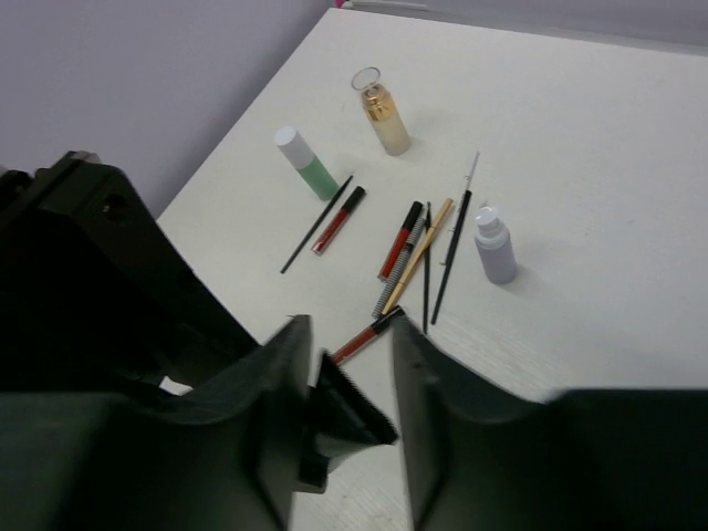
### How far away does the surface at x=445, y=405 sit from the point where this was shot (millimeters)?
approximately 72 mm

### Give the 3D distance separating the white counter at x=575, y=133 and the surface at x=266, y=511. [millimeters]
approximately 517 mm

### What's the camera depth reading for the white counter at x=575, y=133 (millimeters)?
approximately 481 mm

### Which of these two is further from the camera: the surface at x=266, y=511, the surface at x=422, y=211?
the surface at x=422, y=211

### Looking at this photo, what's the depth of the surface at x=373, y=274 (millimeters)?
approximately 508 mm

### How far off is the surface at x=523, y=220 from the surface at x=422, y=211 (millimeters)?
approximately 115 mm

